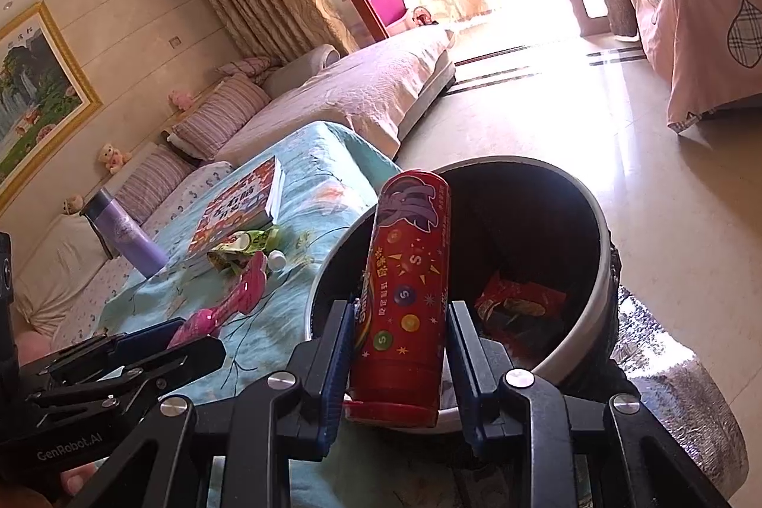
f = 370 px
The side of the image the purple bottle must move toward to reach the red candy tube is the right.
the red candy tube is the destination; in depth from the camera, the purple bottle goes closer
